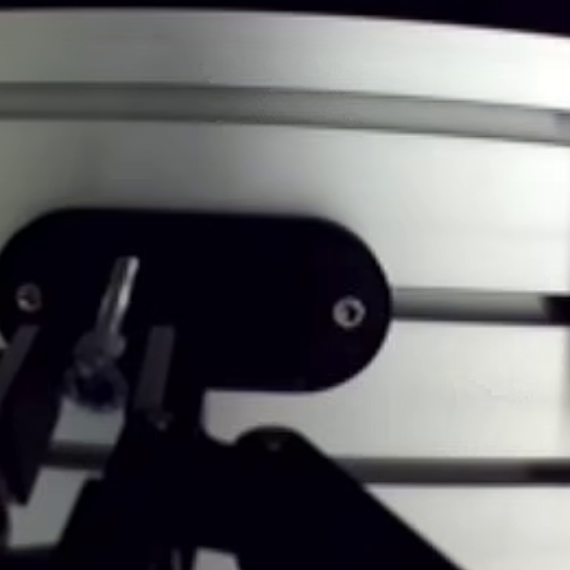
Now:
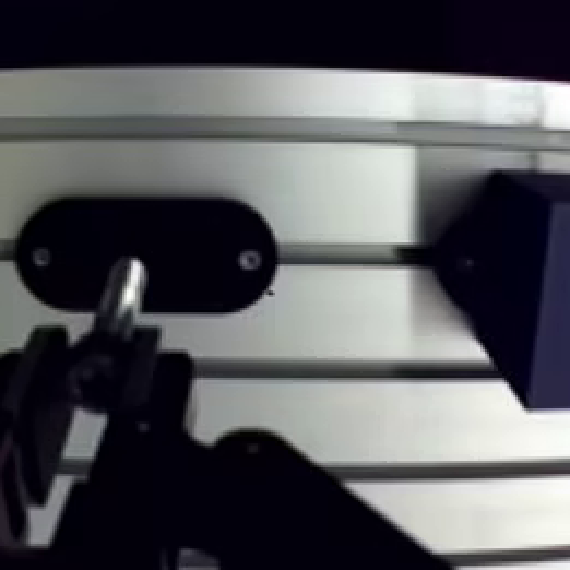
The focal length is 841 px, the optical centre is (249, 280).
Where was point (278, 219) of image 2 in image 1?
[388, 251]
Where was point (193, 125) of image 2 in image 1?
[265, 104]
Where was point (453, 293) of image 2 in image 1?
out of view
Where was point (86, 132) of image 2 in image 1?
[102, 109]
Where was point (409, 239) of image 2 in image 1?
out of view
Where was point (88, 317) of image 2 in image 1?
hidden
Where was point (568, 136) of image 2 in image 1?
out of view
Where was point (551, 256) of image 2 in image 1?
out of view
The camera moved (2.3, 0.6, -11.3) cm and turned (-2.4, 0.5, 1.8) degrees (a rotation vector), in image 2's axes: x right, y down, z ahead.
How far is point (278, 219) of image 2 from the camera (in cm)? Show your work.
Match in image 1: (388, 251)
Lens distortion: small
Without the rotation = (388, 251) rotated by (2.4, -0.5, -1.8) degrees = (379, 211)
Shift in x = 379 - 278 = 101 px
Pixels from centre = 379 - 249 = 130 px
Depth = (focal length * move right - pixels from centre * move ahead) / shift = (841 * 2.3 - 130 * (-11.3)) / 101 = (1934.3 - (-1469)) / 101 = 3403.3 / 101 = 33.7 cm
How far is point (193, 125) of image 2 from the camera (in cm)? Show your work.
Match in image 1: (265, 104)
Lens distortion: small
Without the rotation = (265, 104) rotated by (2.4, -0.5, -1.8) degrees = (252, 67)
Shift in x = 252 - 193 = 59 px
Pixels from centre = 252 - 249 = 3 px
Depth = (focal length * move right - pixels from centre * move ahead) / shift = (841 * 2.3 - 3 * (-11.3)) / 59 = (1934.3 - (-33.9)) / 59 = 1968.2 / 59 = 33.4 cm
